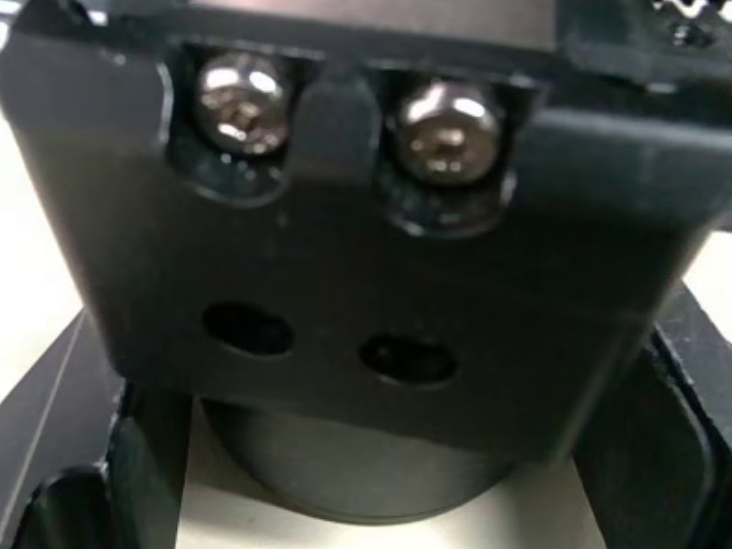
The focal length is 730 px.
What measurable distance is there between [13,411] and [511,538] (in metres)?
0.057

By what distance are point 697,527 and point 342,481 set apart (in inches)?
1.28

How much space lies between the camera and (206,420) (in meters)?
0.081

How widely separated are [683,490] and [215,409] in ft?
0.146

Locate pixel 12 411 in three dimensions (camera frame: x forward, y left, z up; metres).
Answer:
(0.064, 0.032, -0.012)

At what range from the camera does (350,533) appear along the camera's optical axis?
8.7cm

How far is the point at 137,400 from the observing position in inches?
2.62

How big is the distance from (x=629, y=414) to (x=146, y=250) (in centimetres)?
4.8

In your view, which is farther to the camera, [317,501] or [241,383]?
[317,501]

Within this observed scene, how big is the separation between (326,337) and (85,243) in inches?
0.72

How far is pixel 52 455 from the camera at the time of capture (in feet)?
0.198

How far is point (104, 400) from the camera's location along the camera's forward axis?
65 mm

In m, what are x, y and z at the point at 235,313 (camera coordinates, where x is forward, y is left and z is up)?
(0.053, 0.010, -0.003)

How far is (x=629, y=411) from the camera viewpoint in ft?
0.234

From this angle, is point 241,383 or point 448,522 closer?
point 241,383

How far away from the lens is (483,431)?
0.187 ft

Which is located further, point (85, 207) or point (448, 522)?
point (448, 522)

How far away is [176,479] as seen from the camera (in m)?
0.076

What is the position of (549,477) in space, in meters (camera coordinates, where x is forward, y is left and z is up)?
(0.092, -0.022, -0.024)

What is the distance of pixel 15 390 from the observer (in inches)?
2.59
